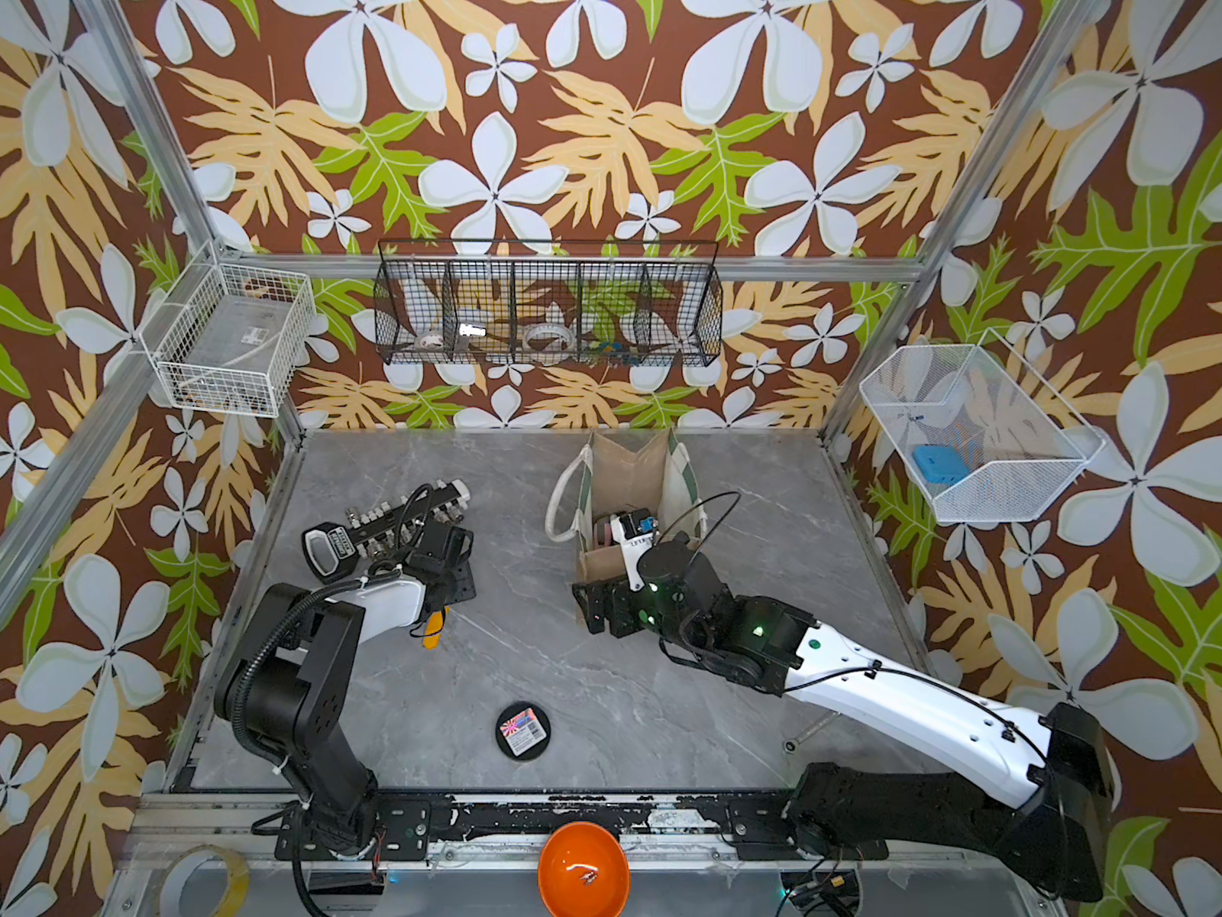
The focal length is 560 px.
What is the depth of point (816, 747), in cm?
82.8
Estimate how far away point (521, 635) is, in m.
0.938
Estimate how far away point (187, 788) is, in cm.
79.7
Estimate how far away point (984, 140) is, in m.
0.804
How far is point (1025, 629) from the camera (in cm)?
76.0
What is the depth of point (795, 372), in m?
1.153
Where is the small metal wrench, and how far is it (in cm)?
(790, 746), 82.2 cm
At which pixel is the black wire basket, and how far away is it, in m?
(474, 302), 1.004 m
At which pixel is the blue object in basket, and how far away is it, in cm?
(939, 464), 82.3 cm
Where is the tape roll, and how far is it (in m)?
(236, 892), 0.676 m
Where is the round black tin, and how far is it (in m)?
(522, 730), 0.820 m
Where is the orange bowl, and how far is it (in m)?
(583, 869), 0.718 m
